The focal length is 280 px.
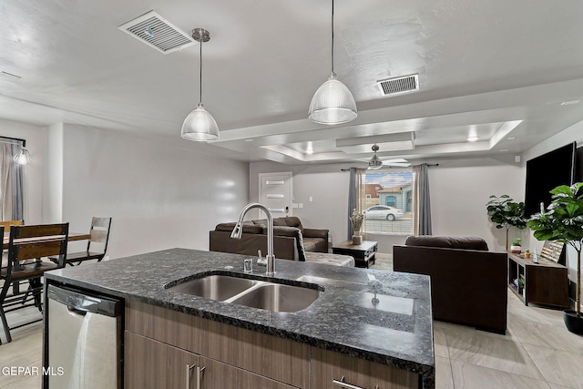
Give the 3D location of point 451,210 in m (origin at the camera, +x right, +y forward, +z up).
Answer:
(3.52, 6.12, -0.36)

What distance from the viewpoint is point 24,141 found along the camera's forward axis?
402 centimetres

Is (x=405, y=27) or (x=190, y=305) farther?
(x=405, y=27)

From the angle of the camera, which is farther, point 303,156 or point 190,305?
point 303,156

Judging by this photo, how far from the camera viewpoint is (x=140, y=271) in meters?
1.65

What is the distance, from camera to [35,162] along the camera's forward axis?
413cm

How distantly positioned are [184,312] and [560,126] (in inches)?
190

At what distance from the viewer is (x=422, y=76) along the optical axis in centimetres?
246

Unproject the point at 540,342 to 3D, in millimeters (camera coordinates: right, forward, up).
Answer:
(2377, 2650, -1417)

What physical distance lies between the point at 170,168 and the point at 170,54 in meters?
3.89

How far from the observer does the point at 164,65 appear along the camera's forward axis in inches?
91.9

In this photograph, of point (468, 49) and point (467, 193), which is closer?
point (468, 49)

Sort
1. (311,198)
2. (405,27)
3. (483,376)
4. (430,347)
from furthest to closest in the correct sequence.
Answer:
(311,198)
(483,376)
(405,27)
(430,347)

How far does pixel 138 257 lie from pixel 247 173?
20.3ft

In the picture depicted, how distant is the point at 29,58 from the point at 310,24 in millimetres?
2237

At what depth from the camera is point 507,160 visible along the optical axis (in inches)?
223

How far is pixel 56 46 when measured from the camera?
202cm

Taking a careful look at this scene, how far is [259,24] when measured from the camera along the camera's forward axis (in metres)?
1.79

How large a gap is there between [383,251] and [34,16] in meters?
6.77

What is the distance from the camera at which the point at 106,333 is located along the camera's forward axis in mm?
1319

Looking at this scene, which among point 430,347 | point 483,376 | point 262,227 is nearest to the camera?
point 430,347

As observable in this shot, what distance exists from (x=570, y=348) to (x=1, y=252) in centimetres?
508

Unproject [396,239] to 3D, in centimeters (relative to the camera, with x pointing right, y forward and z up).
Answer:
(251, 662, -106)
